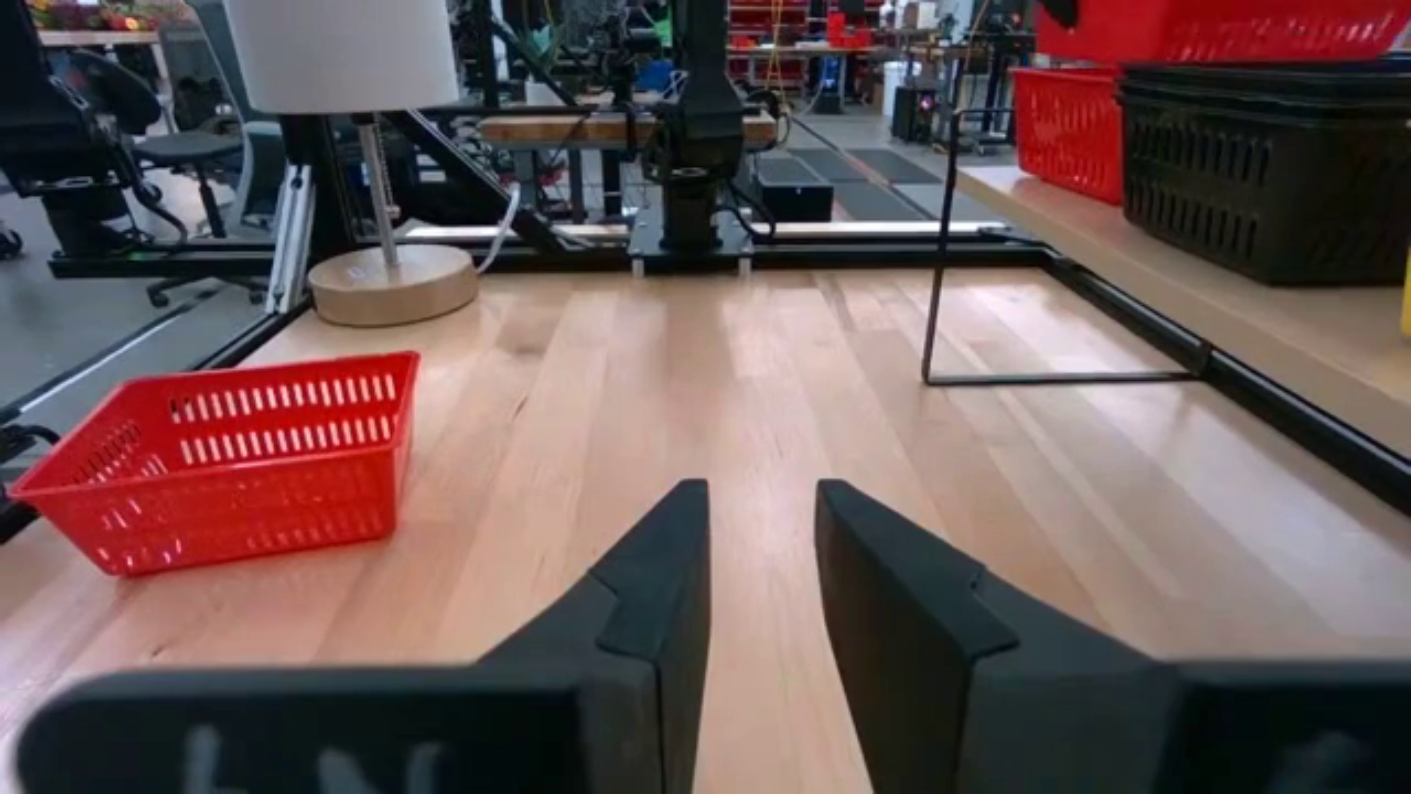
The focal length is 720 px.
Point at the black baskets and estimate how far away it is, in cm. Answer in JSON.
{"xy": [1257, 153], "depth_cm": 24.1}
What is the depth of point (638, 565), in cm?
7.5
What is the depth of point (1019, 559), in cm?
35.0
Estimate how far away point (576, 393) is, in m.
0.502
